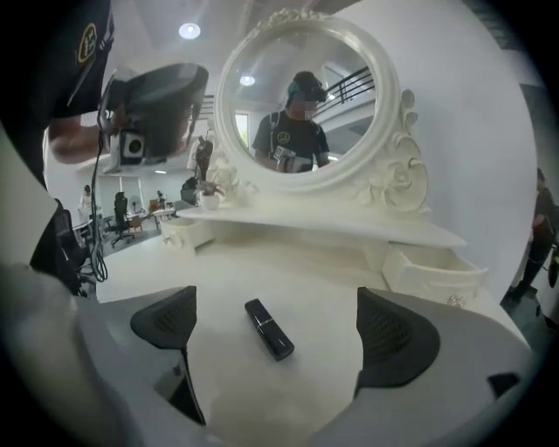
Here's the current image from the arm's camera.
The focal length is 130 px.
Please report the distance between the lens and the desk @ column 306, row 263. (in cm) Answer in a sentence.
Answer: The desk @ column 306, row 263 appears at a camera distance of 25.8 centimetres.
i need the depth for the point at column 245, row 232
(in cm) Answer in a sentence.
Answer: The distance between the lens and the point at column 245, row 232 is 41.5 centimetres.
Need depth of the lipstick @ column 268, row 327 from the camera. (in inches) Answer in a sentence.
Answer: From where the picture was taken, the lipstick @ column 268, row 327 is about 4.6 inches away.
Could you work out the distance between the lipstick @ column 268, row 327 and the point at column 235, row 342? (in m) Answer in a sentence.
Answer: The real-world distance between the lipstick @ column 268, row 327 and the point at column 235, row 342 is approximately 0.041 metres.
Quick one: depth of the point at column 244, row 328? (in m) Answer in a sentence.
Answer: The depth of the point at column 244, row 328 is 0.127 metres.
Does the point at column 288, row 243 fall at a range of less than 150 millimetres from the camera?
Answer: no
